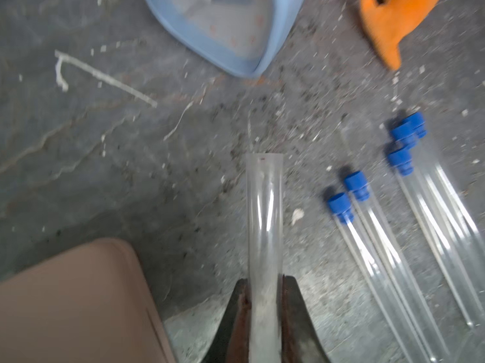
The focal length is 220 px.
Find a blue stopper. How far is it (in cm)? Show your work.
Pixel: (356, 183)
Opposite edges: (351, 174), (364, 200)
Span in pixels = sqrt((364 - 351)^2 + (200 - 174)^2) = 29 px
Real span: about 2.2 cm
Depth = focal length * real span / span in pixels = 220 * 2.2 / 29 = 16.7 cm
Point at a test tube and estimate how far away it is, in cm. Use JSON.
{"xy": [349, 224], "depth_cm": 17.7}
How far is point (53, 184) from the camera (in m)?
0.137
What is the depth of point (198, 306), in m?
0.145
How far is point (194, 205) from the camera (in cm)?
15.3
